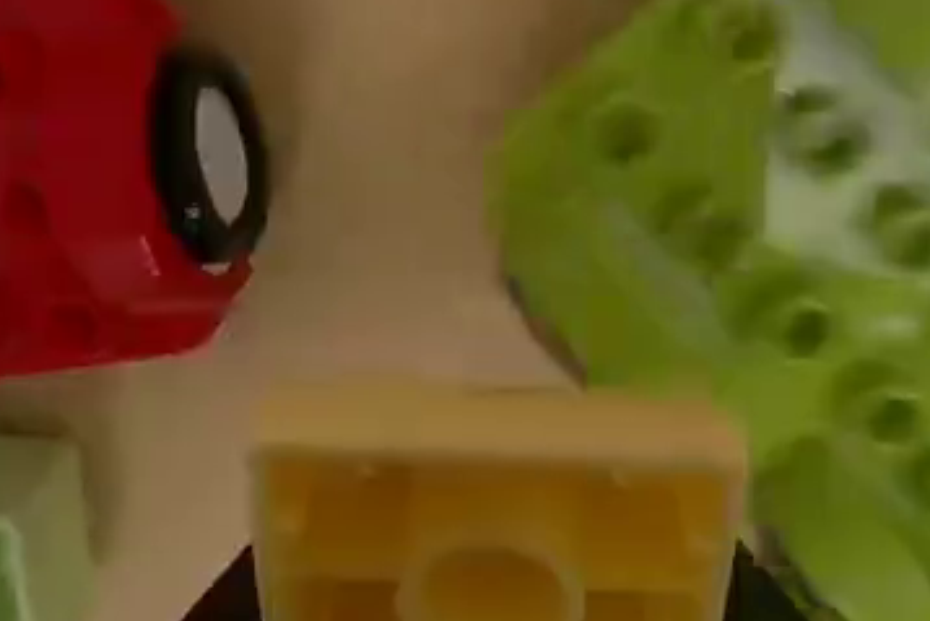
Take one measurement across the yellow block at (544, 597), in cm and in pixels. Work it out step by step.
Actual size ≈ 3.3 cm
Edge pixels: (261, 597), (723, 597)
Apparent size = 723 - 261 = 462 px
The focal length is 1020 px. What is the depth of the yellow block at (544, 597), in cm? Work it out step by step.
Depth = focal length × actual size / apparent size = 1020 × 3.3 / 462 = 7.3 cm
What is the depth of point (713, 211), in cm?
11.1
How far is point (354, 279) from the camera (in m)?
0.144
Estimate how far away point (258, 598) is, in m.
0.072
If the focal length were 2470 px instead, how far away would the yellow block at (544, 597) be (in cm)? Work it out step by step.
Depth = focal length × actual size / apparent size = 2470 × 3.3 / 462 = 17.6 cm
